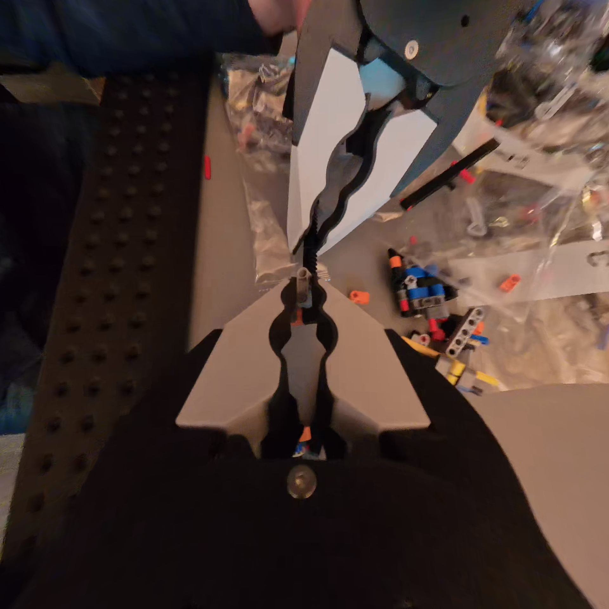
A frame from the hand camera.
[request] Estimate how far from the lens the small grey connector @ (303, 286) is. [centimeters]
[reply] About 14.5 centimeters from the camera.
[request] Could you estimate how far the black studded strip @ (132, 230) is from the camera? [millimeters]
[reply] Its depth is about 200 millimeters.
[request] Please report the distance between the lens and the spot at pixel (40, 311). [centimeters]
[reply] I'd estimate 29.3 centimeters.
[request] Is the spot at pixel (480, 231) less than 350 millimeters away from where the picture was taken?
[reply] Yes
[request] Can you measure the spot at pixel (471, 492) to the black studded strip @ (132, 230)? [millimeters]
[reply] About 245 millimeters.
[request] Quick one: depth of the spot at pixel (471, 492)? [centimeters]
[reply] Around 5.2 centimeters.
